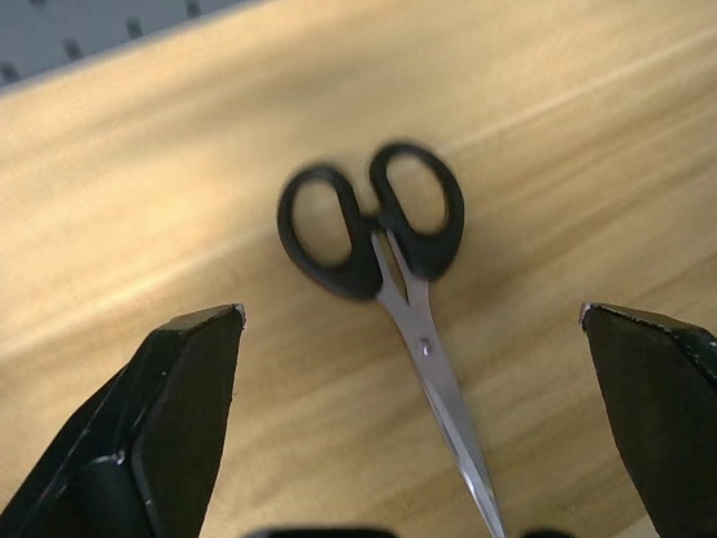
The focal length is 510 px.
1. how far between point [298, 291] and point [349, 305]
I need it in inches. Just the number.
0.7
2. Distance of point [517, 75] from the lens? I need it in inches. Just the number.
8.1
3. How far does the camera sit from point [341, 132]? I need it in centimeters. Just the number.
19.7
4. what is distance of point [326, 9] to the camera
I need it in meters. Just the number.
0.217
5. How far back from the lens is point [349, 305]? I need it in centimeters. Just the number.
17.5
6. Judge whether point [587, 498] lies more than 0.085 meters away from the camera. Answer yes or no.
Yes.
